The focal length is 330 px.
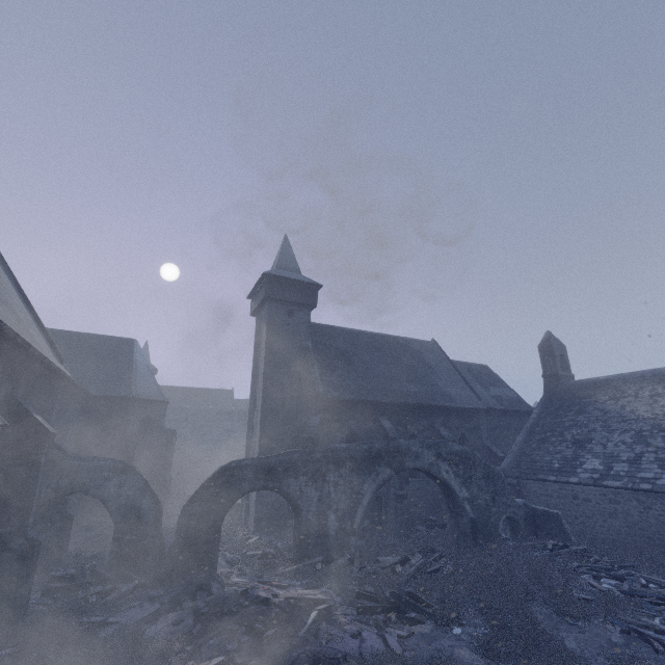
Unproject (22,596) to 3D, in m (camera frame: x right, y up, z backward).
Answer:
(-7.94, -6.77, -8.51)

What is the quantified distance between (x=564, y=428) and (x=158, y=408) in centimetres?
2717

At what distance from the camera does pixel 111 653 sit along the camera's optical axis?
276 inches

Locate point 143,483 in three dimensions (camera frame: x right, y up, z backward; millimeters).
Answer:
(-7015, -5623, -12367)

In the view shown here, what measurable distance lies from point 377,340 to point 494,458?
11.4 meters

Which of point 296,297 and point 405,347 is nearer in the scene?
point 296,297

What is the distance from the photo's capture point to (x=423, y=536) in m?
16.9

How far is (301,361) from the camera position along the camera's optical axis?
856 inches

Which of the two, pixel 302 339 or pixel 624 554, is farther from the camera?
pixel 302 339

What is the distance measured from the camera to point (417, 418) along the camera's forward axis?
70.5 ft

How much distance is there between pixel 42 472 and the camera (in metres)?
9.51

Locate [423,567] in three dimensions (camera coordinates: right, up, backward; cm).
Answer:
(339, -878, -1241)

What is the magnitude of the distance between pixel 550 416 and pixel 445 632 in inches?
736

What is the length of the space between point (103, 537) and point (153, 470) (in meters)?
7.87

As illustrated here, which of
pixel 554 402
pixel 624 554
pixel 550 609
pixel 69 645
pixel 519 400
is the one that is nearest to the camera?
pixel 69 645

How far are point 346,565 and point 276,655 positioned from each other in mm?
5990

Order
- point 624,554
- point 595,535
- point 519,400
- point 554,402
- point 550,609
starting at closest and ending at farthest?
1. point 550,609
2. point 624,554
3. point 595,535
4. point 554,402
5. point 519,400

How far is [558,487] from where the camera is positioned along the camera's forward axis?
18297 millimetres

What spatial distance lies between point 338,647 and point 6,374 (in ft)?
35.9

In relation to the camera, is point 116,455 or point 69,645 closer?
point 69,645

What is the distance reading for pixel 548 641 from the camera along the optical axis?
26.1ft

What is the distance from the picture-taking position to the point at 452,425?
22609 millimetres

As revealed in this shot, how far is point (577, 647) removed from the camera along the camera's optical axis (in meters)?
8.02
